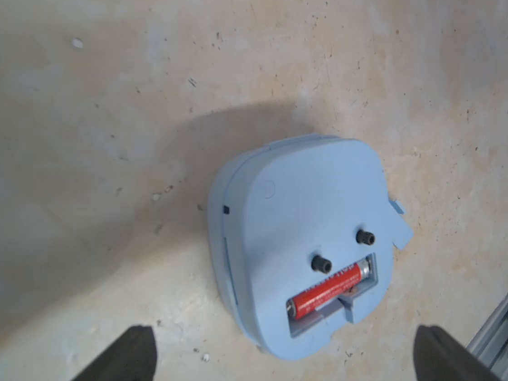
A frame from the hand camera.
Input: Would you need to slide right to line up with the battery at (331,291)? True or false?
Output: true
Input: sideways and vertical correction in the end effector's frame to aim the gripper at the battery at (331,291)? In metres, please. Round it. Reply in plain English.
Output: Go 0.03 m right and 0.03 m down.
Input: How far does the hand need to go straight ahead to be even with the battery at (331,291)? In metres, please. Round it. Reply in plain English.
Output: I'd say 0.04 m.
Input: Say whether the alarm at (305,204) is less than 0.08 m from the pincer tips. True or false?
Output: true
